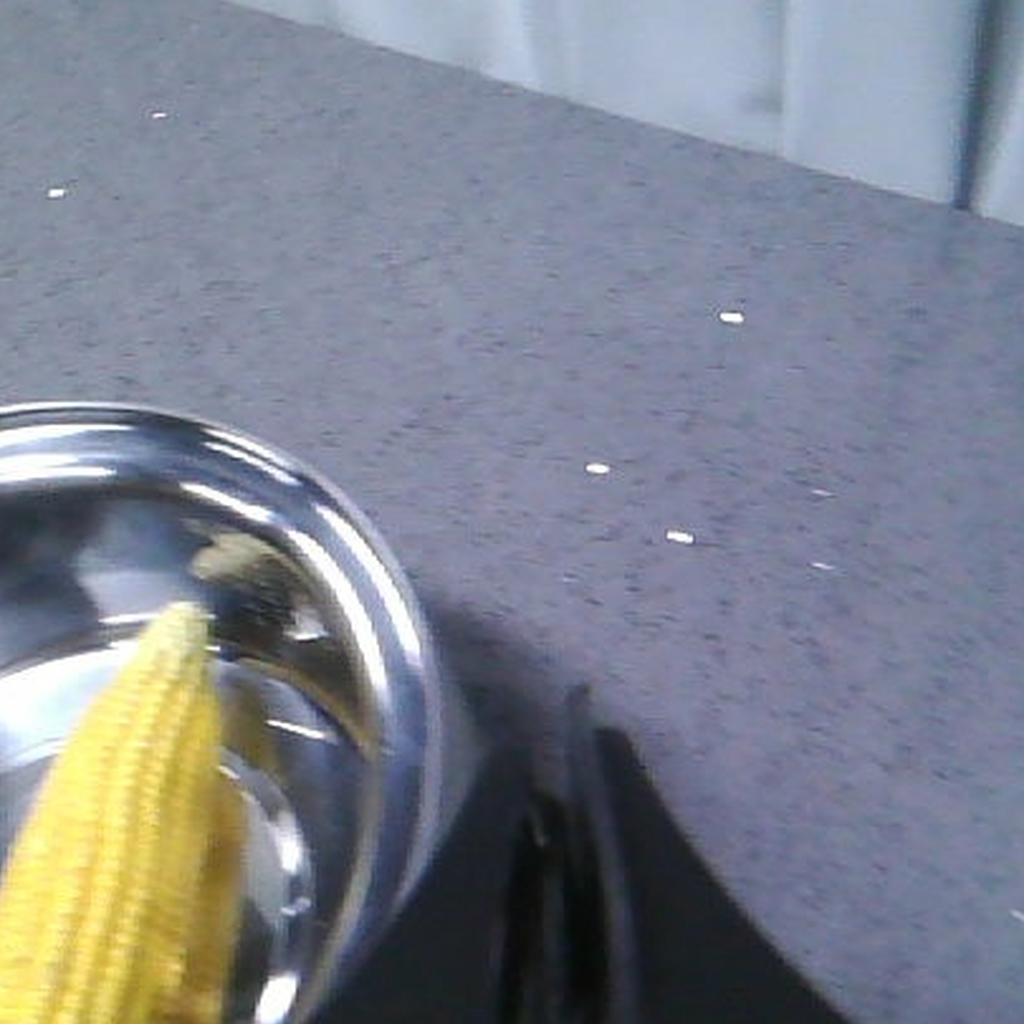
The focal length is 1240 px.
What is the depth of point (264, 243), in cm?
59.0
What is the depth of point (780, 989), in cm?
7.4
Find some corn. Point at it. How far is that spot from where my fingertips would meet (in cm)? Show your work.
Where the fingertips would meet: pixel (567, 835), depth ≈ 11.7 cm
Corn: pixel (84, 1010), depth ≈ 27.8 cm
Forward = object depth − fingertip depth = 27.8 − 11.7 = 16.1 cm
Right of the fingertips ≈ -10.3 cm
Down from the fingertips ≈ 8.2 cm
Total distance = √(forward² + right² + down²) = √(16.1² + (-10.3)² + 8.2²) = 20.8 cm
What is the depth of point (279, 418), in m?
0.519
